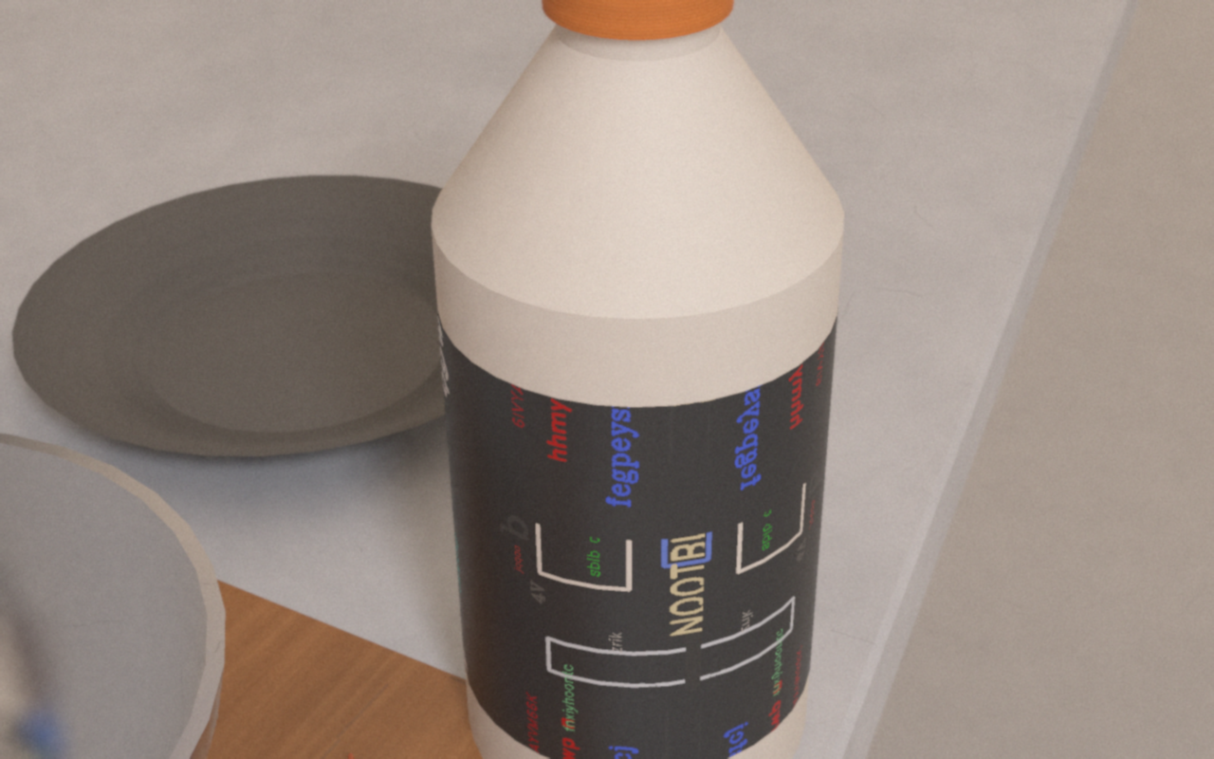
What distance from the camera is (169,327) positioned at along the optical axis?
0.46 meters

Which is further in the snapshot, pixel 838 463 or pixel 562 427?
pixel 838 463

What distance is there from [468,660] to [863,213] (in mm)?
246

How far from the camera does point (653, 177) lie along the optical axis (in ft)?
0.84

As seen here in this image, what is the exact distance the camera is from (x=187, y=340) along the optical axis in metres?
0.46

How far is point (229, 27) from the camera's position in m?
0.65

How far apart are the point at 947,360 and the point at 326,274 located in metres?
0.18

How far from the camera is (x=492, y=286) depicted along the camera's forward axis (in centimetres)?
26.3

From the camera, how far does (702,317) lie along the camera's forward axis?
0.843ft

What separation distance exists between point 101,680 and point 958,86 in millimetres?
389

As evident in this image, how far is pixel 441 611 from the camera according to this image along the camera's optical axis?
0.37m

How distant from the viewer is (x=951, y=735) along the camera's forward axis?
3.939ft

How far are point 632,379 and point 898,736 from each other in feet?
3.26

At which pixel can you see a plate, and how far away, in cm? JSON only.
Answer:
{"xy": [246, 319], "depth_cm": 46.6}

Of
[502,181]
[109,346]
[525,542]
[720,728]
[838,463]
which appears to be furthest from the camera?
[109,346]

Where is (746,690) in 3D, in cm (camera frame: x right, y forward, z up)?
(2.5, 30.6, -5.6)

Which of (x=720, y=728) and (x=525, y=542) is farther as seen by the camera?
(x=720, y=728)

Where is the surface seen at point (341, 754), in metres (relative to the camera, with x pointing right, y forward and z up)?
(-0.053, 0.335, -0.074)
